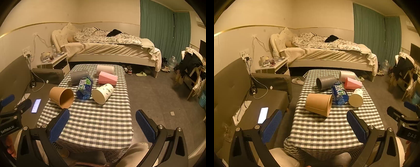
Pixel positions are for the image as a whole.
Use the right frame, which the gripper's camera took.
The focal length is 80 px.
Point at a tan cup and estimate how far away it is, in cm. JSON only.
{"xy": [319, 104], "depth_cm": 27.3}
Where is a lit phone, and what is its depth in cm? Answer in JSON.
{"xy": [262, 115], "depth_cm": 51.1}
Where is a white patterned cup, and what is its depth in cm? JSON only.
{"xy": [356, 97], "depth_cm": 31.2}
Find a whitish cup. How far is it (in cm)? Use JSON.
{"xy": [347, 76], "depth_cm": 45.8}
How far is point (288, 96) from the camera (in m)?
0.83
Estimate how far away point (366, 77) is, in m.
1.55
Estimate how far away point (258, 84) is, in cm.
79.4
